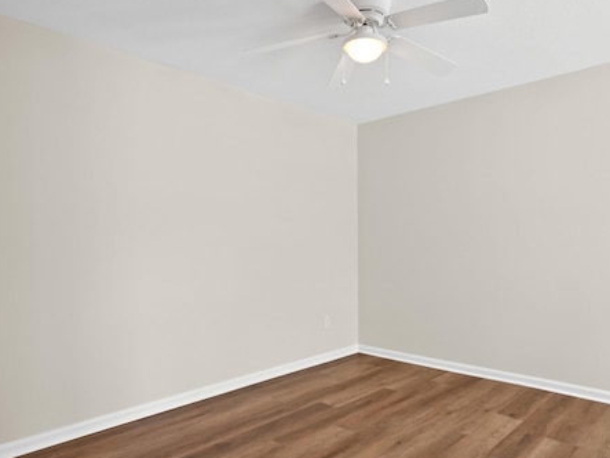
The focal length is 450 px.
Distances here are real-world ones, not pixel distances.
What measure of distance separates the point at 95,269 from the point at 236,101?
1644mm

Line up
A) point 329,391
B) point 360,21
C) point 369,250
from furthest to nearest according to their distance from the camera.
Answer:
point 369,250, point 329,391, point 360,21

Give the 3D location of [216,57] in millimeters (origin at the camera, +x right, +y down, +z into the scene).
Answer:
(-570, -1122, 3064)

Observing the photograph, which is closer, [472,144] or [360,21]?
[360,21]

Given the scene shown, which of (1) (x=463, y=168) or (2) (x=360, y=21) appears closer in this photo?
(2) (x=360, y=21)

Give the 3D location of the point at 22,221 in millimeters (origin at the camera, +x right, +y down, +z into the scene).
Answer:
(-1548, -39, 2625)

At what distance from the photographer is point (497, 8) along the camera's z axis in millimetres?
2353

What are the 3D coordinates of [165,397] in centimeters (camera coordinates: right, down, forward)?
(-95, 116, 316)

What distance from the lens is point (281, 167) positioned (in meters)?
3.97

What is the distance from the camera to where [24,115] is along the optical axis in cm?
266

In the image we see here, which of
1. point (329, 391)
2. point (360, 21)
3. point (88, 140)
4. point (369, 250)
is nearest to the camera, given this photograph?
point (360, 21)

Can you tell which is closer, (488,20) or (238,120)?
(488,20)

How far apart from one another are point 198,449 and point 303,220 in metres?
2.15

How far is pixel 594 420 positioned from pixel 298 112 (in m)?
3.25

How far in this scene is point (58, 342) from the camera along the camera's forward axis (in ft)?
8.95

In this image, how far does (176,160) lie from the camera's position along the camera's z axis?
3282 millimetres

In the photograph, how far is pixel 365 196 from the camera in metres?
4.59

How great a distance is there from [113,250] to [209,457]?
1395mm

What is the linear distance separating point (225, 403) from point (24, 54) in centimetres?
249

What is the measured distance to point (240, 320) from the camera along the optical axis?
3621mm

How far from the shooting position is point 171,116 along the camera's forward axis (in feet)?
10.7

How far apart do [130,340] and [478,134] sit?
3.09 m

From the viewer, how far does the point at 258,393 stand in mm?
3428
